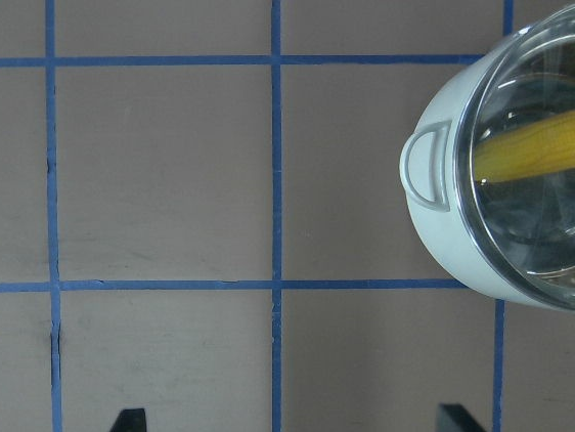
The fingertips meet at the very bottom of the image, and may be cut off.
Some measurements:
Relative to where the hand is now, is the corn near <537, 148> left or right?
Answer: right
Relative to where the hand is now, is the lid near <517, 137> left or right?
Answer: right
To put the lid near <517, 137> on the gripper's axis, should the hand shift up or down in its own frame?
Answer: Shift up.
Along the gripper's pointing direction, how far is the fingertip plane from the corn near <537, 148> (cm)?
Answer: 26.8 cm from the fingertips.
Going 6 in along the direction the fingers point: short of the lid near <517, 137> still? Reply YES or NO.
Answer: YES
